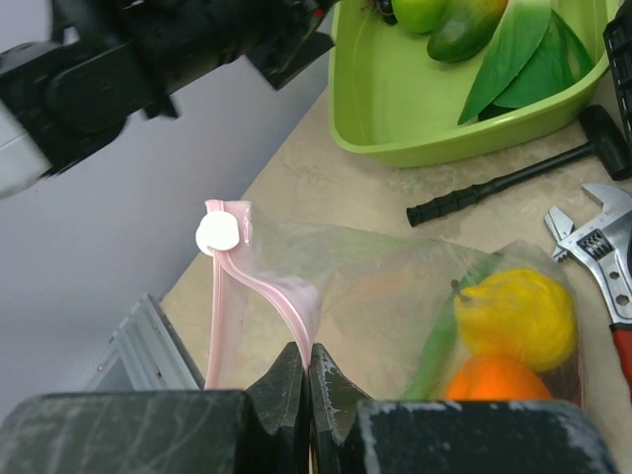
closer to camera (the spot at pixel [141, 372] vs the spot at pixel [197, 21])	The spot at pixel [197, 21]
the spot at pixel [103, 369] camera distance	65.9 cm
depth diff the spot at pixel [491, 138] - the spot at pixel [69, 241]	-14.8 cm
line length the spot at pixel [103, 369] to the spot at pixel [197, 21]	57.8 cm
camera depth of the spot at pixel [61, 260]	56.4 cm
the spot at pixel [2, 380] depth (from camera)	59.7 cm
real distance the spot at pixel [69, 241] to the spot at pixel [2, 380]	23.6 cm
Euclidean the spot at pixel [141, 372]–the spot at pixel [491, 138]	54.9 cm
